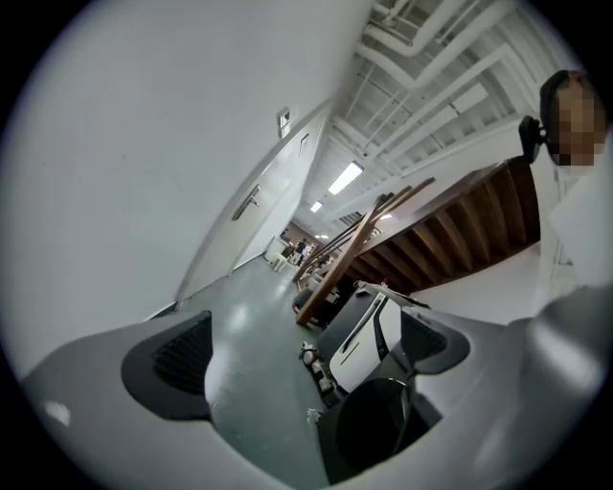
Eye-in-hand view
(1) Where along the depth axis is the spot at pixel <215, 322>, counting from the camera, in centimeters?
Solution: 104.9 cm
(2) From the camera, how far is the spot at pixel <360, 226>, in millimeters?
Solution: 2065 mm
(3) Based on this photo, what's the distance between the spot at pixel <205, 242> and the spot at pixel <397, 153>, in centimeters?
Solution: 191.0 cm
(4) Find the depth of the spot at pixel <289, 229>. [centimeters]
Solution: 433.5 cm
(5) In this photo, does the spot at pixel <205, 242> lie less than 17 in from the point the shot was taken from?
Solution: Nope
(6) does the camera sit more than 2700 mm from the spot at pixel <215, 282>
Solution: Nope
